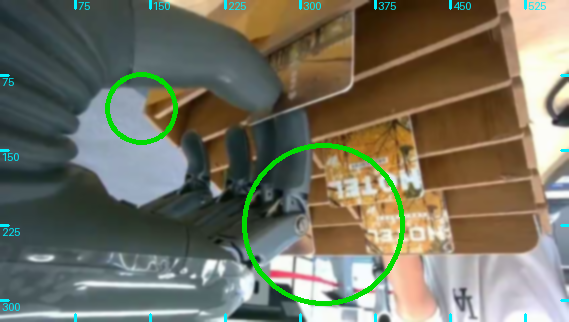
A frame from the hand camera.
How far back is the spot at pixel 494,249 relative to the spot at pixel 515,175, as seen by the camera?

That's about 3.2 cm.

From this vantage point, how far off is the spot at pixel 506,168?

Somewhere near 15.7 cm.

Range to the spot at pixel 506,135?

Estimated at 14.1 cm.

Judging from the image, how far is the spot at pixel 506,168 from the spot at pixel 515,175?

About 0.5 cm.

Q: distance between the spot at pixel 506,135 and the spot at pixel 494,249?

Around 8.7 cm.

